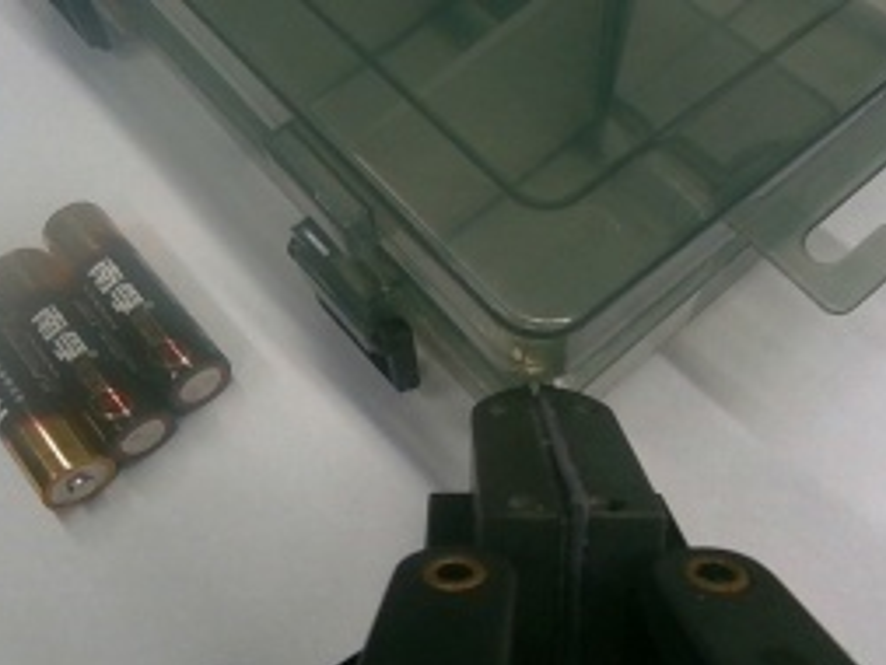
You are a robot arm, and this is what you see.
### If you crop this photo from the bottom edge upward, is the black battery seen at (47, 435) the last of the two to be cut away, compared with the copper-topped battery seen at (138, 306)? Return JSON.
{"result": "no"}

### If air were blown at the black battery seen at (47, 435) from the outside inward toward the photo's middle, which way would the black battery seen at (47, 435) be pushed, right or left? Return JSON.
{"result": "right"}

